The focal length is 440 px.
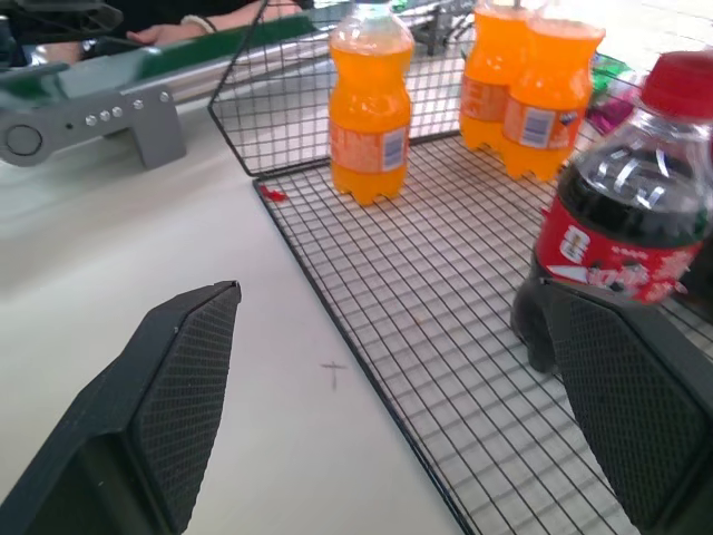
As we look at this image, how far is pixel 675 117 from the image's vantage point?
0.159 metres

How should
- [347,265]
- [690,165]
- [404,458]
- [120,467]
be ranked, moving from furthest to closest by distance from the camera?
[347,265] → [404,458] → [690,165] → [120,467]

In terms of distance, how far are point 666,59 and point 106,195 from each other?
0.384 metres

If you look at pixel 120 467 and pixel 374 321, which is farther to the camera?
pixel 374 321

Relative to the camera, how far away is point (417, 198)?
36.5 centimetres

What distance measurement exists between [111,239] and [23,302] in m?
0.072

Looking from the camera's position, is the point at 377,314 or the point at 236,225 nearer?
the point at 377,314

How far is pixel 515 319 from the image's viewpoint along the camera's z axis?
0.796ft

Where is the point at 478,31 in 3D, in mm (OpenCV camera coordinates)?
(110, -198, 370)

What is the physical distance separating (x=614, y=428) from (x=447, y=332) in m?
0.188

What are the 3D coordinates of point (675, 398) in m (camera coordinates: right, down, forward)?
(0.046, 0.019, 0.061)

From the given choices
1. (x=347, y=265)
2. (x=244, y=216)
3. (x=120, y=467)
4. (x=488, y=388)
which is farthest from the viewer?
(x=244, y=216)

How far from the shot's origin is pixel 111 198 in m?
0.365

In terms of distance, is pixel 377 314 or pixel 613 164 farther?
pixel 377 314

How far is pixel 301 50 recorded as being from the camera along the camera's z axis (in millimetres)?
468

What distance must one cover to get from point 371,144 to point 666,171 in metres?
0.190

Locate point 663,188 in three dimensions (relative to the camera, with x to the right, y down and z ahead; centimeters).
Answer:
(12.2, -2.9, 16.7)

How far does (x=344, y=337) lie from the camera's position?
255mm

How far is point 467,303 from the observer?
27.8 cm

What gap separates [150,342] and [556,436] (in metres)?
0.210

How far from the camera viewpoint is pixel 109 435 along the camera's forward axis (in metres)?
0.055

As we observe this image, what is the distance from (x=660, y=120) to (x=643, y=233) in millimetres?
43

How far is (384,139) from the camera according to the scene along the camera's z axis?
0.316 m
